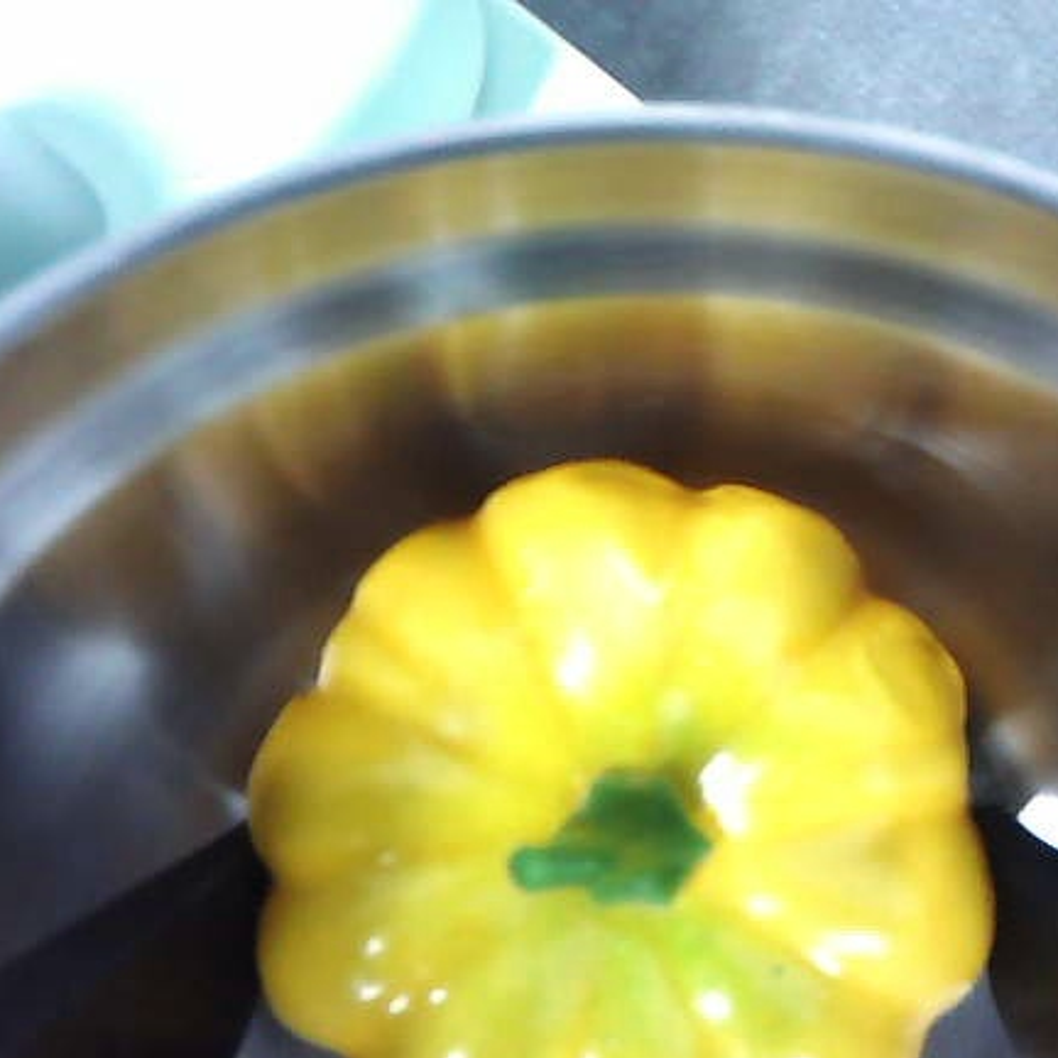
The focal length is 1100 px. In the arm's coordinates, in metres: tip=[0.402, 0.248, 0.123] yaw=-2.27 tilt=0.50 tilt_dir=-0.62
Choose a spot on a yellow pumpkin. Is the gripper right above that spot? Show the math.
Yellow pumpkin: at (620, 809)
Where the gripper would land: (633, 849)
Gap right in the picture ~ 0.000 m
Gap up in the picture ~ 0.006 m
Picture right, in the arm's axes = (cos(yaw), sin(yaw)) = (cos(-2.27), sin(-2.27)) = (-0.644, -0.765)
Picture up, in the arm's axes = (-sin(yaw), cos(yaw)) = (0.765, -0.644)
Move = gap right * picture right + gap up * picture up = 0.000 * (-0.644, -0.765) + 0.006 * (0.765, -0.644) = (0.005, -0.004) m
Goal = tip + move = (0.402, 0.248) + (0.005, -0.004) = (0.407, 0.244) m
Length of the move = sqrt(0.005**2 + (-0.004)**2) = 0.006 m
Lined up (within 0.02 m)? 0.006 < 0.02, so yes
